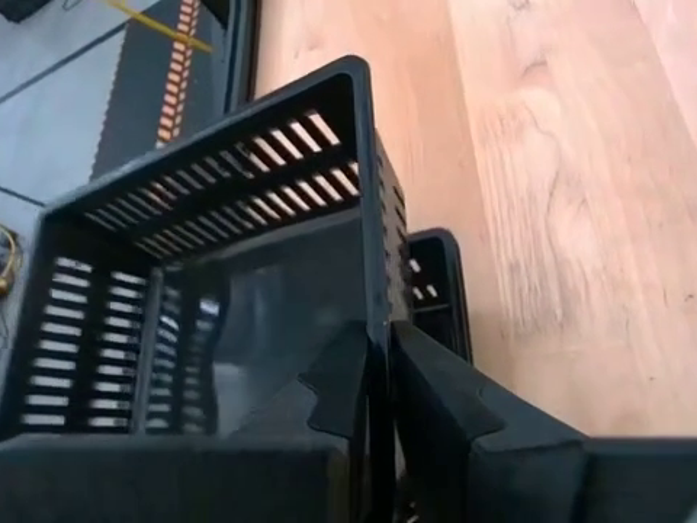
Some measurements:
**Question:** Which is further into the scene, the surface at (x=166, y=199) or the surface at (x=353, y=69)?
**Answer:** The surface at (x=166, y=199).

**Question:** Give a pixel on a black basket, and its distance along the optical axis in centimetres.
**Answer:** (x=215, y=276), 20.3cm

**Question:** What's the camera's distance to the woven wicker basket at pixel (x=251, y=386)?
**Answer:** Woven wicker basket not visible.

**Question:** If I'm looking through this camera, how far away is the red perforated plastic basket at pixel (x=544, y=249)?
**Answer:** Not visible.

